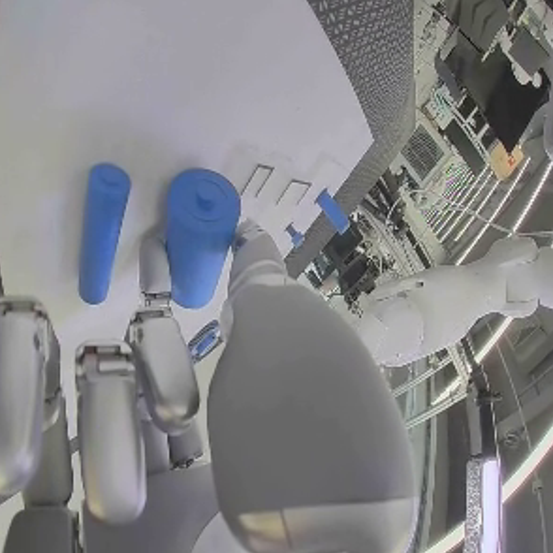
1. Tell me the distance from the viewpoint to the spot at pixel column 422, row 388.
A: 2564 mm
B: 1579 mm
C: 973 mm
A
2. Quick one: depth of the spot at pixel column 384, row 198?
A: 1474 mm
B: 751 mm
B
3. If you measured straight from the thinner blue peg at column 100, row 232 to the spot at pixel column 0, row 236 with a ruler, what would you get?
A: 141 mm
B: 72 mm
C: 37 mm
C
